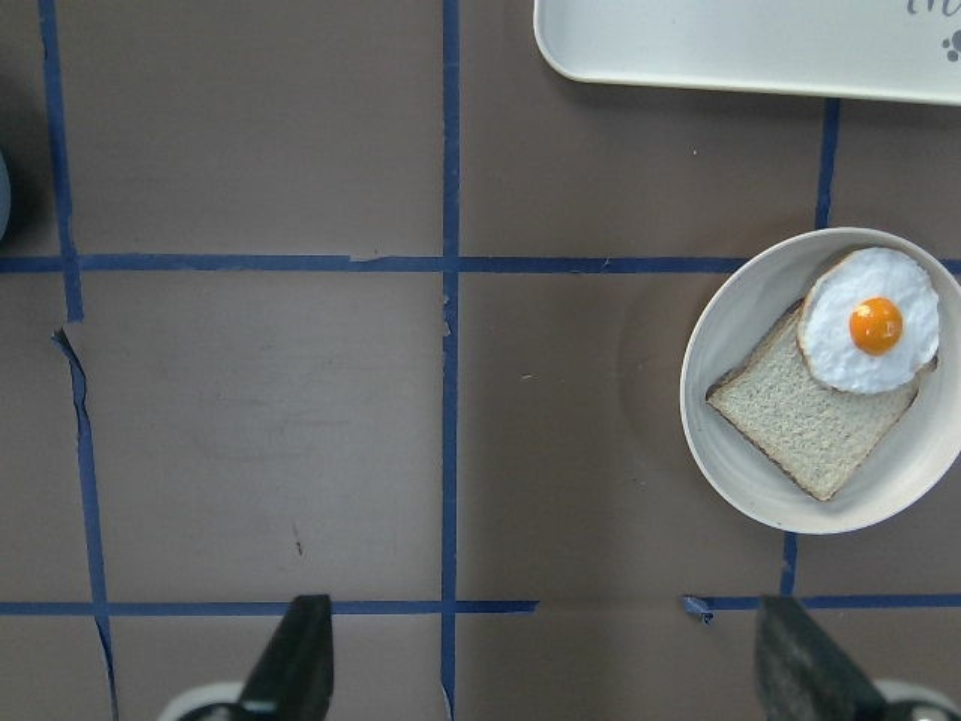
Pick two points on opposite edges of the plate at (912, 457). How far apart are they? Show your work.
True span ≈ 20.0 cm
Opposite edges: (820, 232), (820, 533)
Apparent span = 533 - 232 = 301 px
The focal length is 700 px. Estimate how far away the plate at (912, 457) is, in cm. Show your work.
Distance = focal length · true span / apparent span = 700 · 20.0 / 301 = 46.5 cm
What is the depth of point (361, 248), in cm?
44.9
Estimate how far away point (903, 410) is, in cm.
46.1
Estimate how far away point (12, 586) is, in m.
0.481
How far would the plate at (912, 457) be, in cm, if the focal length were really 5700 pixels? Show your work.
Distance = focal length · true span / apparent span = 5700 · 20.0 / 301 = 378.7 cm
